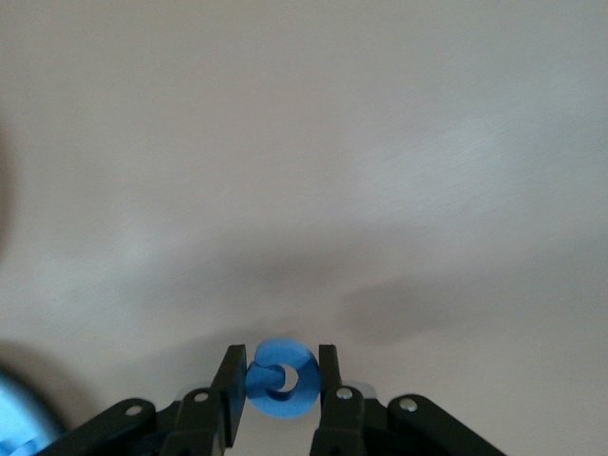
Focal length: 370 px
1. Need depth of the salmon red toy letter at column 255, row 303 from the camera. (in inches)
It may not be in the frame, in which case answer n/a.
n/a
